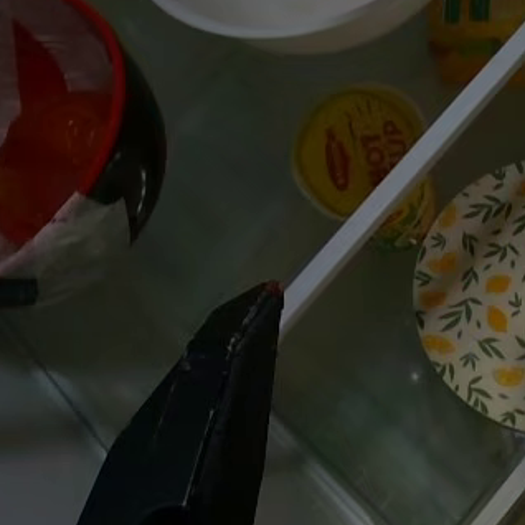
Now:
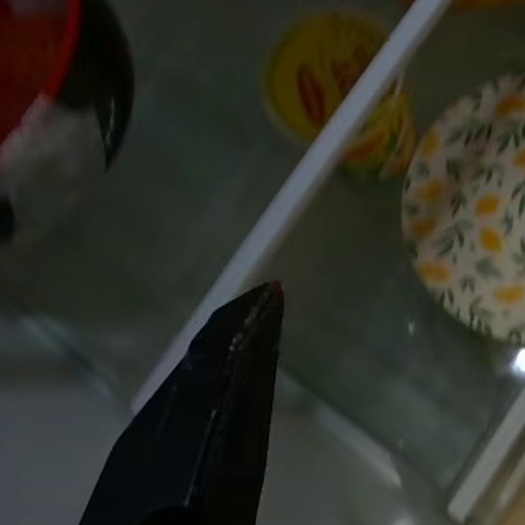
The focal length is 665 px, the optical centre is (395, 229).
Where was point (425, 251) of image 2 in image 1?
[431, 322]
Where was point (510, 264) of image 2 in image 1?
[514, 347]
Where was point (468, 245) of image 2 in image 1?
[474, 321]
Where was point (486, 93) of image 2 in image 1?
[509, 174]
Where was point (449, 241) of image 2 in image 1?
[457, 316]
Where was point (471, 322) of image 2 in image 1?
[468, 399]
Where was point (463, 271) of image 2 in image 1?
[466, 347]
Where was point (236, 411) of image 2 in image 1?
on the gripper
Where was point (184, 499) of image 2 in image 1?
on the gripper
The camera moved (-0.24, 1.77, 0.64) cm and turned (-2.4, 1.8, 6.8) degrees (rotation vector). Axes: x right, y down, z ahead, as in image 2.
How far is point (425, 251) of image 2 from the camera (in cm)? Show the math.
In image 1: (431, 322)
Lens distortion: small
Corrected for the turn = (431, 322) rotated by (2.4, -1.8, -6.8) degrees = (419, 290)
Shift in y = 290 - 251 = 39 px
Pixels from centre = 290 - 229 = 61 px
Depth = (focal length * move down - pixels from centre * move ahead) / shift = (665 * 1.77 - 61 * 0.64) / 39 = (1177.05 - 39.04) / 39 = 1138.01 / 39 = 29.2 cm
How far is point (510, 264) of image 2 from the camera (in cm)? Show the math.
In image 1: (514, 347)
Lens distortion: small
Corrected for the turn = (514, 347) rotated by (2.4, -1.8, -6.8) degrees = (503, 304)
Shift in y = 304 - 264 = 40 px
Pixels from centre = 304 - 229 = 75 px
Depth = (focal length * move down - pixels from centre * move ahead) / shift = (665 * 1.77 - 75 * 0.64) / 40 = (1177.05 - 48) / 40 = 1129.05 / 40 = 28.2 cm
